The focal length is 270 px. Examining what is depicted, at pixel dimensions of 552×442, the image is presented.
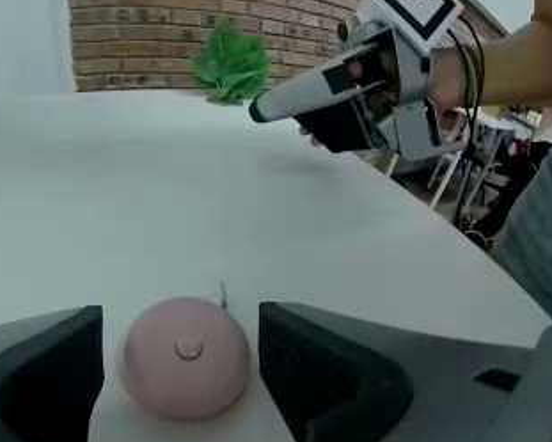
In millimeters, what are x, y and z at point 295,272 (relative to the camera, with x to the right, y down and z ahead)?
(11, 28, 155)

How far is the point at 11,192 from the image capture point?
0.13m

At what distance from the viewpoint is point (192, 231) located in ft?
0.53

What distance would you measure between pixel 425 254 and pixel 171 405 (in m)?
0.18

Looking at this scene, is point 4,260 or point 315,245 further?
point 315,245

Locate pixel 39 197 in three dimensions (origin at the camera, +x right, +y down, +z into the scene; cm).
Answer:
(-16.3, -1.1, 13.9)

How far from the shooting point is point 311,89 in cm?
20.5

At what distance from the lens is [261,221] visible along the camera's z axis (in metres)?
0.19

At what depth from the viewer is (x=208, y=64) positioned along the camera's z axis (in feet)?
1.33

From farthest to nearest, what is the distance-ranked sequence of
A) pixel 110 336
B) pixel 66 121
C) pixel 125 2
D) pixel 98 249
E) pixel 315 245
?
1. pixel 125 2
2. pixel 66 121
3. pixel 315 245
4. pixel 98 249
5. pixel 110 336

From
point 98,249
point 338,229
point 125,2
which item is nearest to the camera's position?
point 98,249

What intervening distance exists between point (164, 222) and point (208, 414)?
0.368 ft

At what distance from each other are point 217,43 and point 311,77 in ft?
0.99

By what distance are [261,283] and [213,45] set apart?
1.427 ft

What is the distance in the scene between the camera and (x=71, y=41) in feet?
1.88

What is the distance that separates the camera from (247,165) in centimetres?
25.1

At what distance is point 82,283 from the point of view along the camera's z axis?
0.355 ft

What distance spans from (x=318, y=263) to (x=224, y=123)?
9.75 inches

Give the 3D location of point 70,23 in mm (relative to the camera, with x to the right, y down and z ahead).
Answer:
(-614, -636, 535)

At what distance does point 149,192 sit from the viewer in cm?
18.0

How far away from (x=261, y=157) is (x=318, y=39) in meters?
1.11

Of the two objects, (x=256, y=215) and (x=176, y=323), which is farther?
(x=256, y=215)

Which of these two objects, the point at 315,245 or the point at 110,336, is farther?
the point at 315,245
